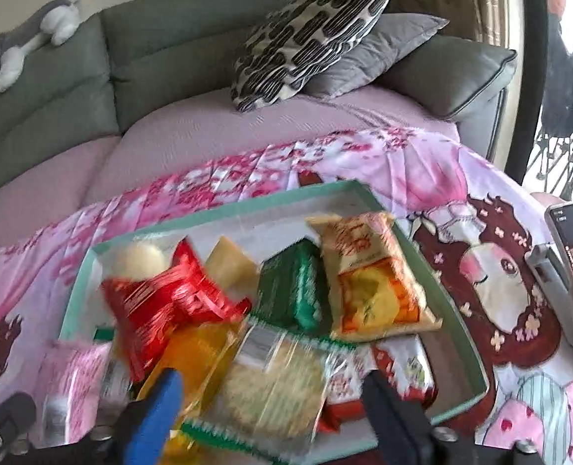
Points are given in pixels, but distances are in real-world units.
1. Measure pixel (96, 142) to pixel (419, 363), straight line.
About 101.2cm.
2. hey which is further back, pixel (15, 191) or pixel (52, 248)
Pixel (15, 191).
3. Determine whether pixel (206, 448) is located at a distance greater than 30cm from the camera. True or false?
False.
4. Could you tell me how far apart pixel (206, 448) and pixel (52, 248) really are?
About 37.3cm.
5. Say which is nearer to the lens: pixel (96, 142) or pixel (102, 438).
Pixel (102, 438).
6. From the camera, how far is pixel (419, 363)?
About 14.9cm.
